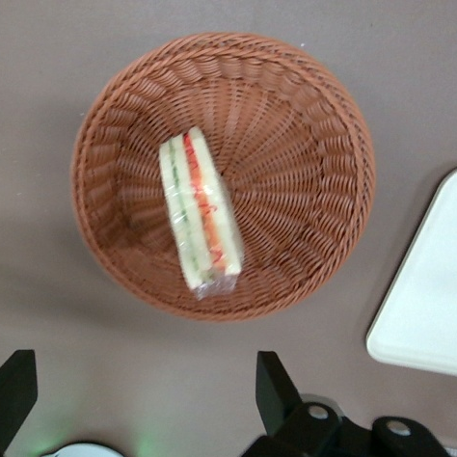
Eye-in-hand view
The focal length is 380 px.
The left/right gap between the gripper fingers and the sandwich measures 3.4 cm to the right.
Counting only the direction the gripper points, the tray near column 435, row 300 is ahead of the jaw tips by 28.0 cm.
Using the gripper's own axes, the move from the fingertips to the basket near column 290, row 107 is 12.4 cm to the right, 14.3 cm up and 22.6 cm forward.
The picture puts the sandwich at a depth of 33.4 cm.
To reach the tray, the hand has to go right.
To face the sandwich head-on, the arm should shift in its camera frame up.
